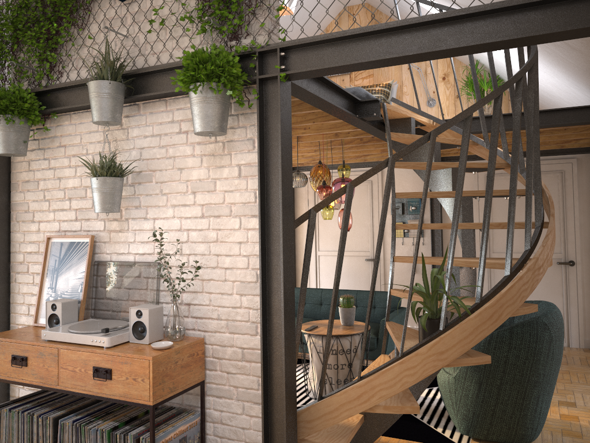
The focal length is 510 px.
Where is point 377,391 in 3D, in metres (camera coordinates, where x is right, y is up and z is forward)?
(0.42, -0.97, 2.59)

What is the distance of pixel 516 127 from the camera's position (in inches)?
115

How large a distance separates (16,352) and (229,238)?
1.36 m

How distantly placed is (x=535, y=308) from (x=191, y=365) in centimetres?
192

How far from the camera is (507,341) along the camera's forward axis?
3.46 m

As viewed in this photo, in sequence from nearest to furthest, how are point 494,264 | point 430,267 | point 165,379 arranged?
point 165,379 → point 494,264 → point 430,267

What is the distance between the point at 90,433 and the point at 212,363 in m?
0.70

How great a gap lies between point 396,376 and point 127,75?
2283 millimetres

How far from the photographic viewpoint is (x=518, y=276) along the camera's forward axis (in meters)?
2.75

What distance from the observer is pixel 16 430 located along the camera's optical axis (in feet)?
9.43

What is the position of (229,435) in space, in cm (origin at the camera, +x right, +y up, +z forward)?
(-36, -129, 279)

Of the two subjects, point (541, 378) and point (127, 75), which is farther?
point (541, 378)

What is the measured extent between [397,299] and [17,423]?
156 inches

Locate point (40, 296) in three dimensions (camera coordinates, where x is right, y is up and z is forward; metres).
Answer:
(-1.65, -0.63, 3.31)

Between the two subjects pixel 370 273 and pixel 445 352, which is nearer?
pixel 445 352

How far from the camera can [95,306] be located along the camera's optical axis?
3.20 metres

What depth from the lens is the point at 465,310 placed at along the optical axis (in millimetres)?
2788

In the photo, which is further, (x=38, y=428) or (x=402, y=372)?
(x=38, y=428)

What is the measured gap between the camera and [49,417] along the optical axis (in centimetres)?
276

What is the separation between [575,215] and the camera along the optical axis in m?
6.24

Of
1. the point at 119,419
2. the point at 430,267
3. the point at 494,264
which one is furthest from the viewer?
the point at 430,267

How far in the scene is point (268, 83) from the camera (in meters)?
2.70

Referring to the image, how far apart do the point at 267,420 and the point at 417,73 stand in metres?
5.64
